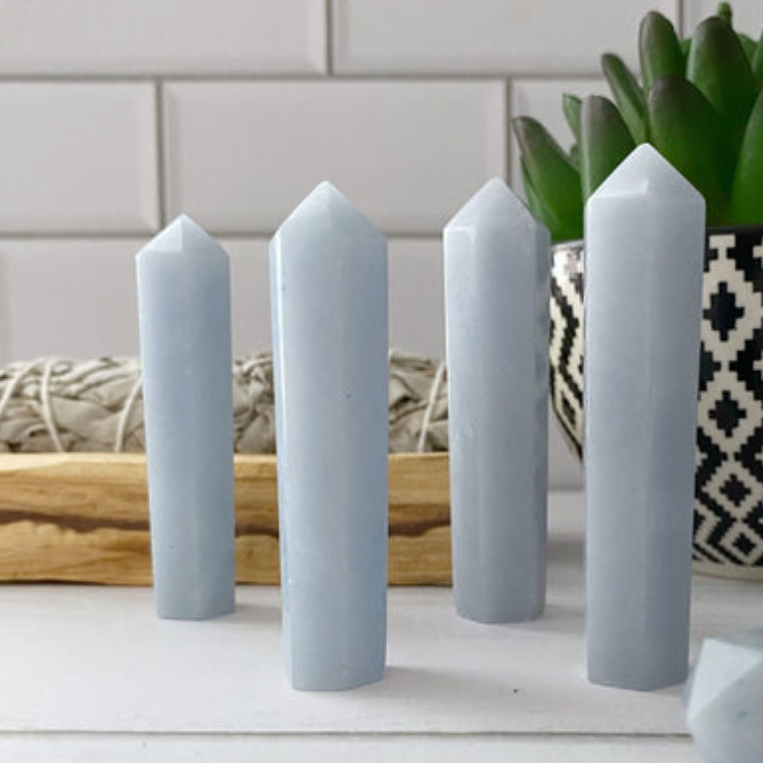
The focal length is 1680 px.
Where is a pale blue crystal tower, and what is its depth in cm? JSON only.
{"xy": [640, 419], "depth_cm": 32.4}
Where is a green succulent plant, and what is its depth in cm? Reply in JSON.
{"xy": [748, 128], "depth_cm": 37.4}
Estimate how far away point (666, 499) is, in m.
0.326
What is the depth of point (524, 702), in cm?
32.3
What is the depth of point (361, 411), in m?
0.325
